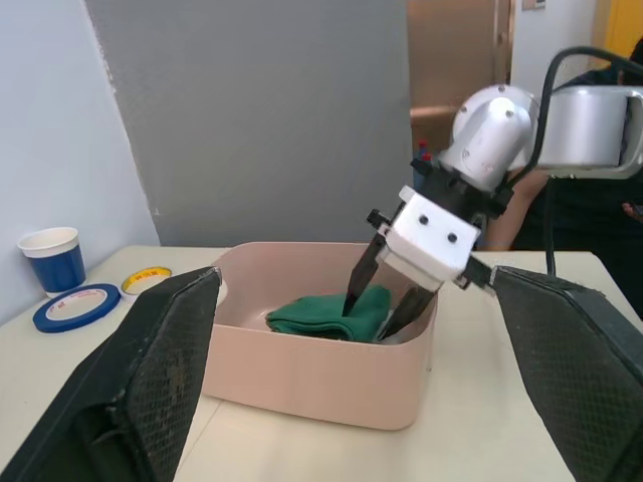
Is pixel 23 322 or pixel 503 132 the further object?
pixel 23 322

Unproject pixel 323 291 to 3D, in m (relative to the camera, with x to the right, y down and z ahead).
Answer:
(0.004, 0.059, 0.459)

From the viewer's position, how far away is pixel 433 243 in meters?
0.237

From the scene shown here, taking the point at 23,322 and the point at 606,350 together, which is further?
the point at 23,322

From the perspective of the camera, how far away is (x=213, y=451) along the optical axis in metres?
0.325

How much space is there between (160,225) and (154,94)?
0.275m

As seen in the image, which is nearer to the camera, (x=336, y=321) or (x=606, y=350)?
(x=606, y=350)

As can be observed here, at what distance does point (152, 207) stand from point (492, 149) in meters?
0.756

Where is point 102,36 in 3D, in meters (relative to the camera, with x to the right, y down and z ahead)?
(-0.390, -0.368, 0.720)

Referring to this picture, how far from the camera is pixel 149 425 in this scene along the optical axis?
62 millimetres

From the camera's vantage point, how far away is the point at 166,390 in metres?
0.067

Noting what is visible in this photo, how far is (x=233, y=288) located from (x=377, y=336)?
18.3 centimetres

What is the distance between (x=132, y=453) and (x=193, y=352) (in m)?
0.022

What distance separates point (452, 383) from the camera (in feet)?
1.155

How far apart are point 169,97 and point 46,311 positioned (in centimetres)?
41.8

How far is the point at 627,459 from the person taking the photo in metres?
0.061

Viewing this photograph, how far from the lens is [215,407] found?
0.369 m

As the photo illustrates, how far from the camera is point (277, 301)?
48.4 cm

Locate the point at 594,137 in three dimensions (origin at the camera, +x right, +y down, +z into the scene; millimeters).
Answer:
(180, -67, 259)

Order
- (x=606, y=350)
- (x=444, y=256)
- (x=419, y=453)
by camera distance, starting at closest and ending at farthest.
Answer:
(x=606, y=350)
(x=444, y=256)
(x=419, y=453)

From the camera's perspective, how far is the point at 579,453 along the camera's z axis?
68 millimetres

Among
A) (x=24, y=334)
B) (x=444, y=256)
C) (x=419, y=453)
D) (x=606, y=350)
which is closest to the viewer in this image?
(x=606, y=350)
